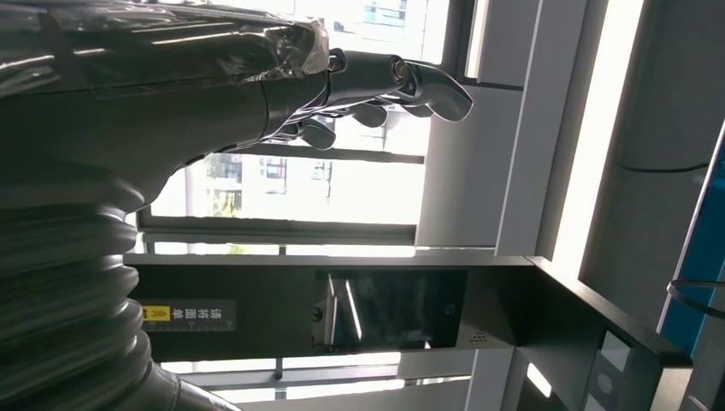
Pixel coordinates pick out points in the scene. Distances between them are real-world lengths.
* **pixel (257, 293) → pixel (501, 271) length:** 36.2 centimetres.
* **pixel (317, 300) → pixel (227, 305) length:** 12.5 centimetres.
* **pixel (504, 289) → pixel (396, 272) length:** 17.9 centimetres.
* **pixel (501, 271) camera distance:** 56.3 centimetres.
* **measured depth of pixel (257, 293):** 51.6 centimetres.
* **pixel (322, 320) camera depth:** 54.1 centimetres.
